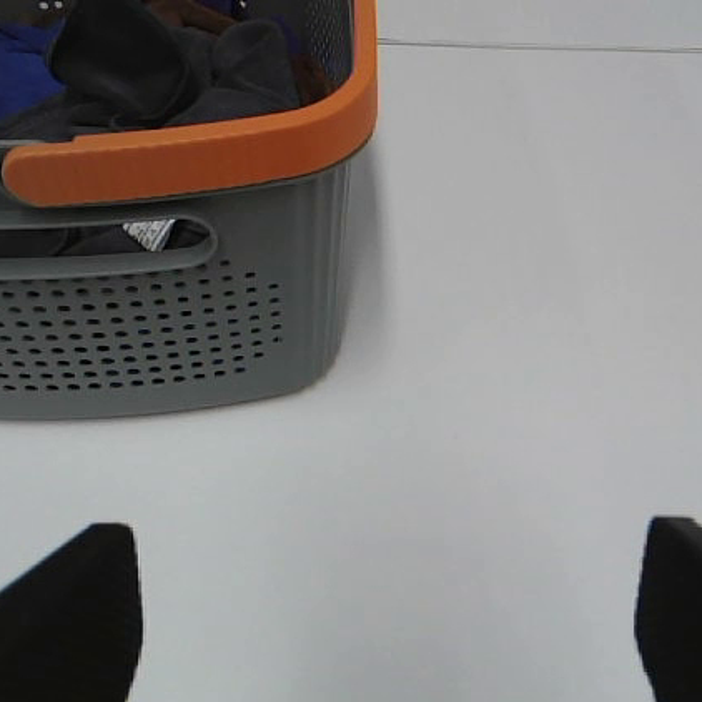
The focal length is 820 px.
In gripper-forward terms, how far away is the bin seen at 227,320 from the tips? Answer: The bin seen at 227,320 is 0.273 meters ahead.
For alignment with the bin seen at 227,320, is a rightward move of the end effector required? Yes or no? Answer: no
